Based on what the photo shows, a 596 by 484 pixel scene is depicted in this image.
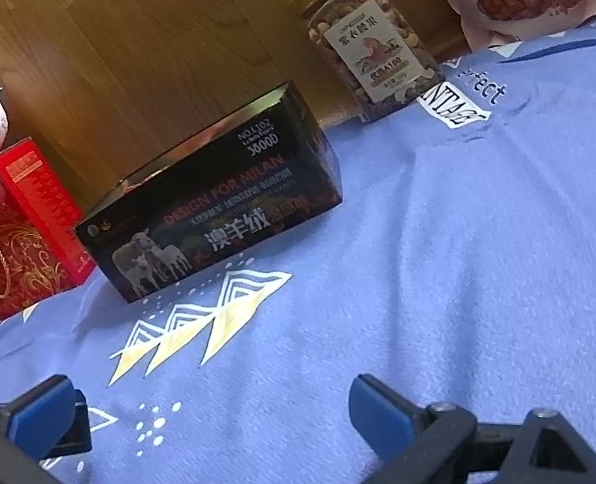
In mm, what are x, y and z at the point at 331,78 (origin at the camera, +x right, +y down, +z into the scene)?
(46, -199, 548)

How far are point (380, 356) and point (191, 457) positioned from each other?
99mm

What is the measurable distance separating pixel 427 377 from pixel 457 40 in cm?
46.2

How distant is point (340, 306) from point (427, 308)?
5.3 centimetres

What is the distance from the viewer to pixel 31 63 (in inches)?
20.57

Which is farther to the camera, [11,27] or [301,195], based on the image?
[11,27]

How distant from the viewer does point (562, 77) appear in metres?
0.291

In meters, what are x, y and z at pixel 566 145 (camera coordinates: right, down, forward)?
(0.155, -0.056, 0.233)

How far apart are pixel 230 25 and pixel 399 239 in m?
0.392

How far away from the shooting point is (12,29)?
0.495 meters

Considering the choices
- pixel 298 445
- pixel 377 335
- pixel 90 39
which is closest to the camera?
pixel 298 445

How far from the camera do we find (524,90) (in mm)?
307

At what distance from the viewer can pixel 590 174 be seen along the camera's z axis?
0.205 m

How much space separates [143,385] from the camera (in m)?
0.264

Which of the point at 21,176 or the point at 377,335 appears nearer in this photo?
the point at 377,335

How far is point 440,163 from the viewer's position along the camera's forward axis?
28.6 cm

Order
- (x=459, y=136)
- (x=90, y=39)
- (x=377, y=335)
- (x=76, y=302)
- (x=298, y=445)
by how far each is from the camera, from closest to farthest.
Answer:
(x=298, y=445) < (x=377, y=335) < (x=459, y=136) < (x=76, y=302) < (x=90, y=39)

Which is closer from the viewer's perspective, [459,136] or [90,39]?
[459,136]

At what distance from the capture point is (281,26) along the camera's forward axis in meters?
0.518

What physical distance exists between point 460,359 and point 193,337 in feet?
0.580

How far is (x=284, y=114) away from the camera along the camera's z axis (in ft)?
1.008

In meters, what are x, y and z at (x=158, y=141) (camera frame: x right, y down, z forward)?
(-0.179, -0.133, 0.584)

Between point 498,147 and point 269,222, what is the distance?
169mm
